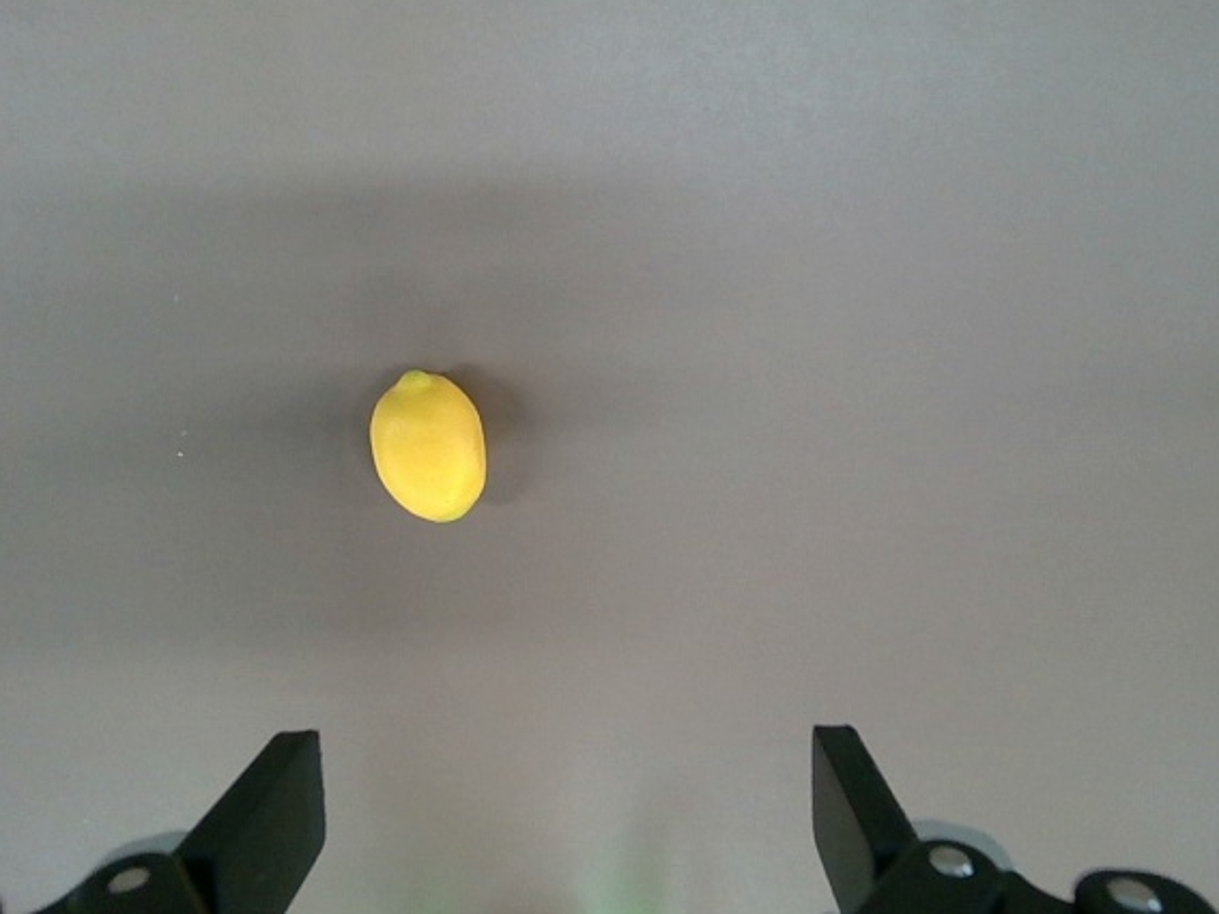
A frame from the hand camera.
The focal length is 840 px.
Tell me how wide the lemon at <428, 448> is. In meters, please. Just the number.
0.065

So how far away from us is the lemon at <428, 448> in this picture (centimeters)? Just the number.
46.3

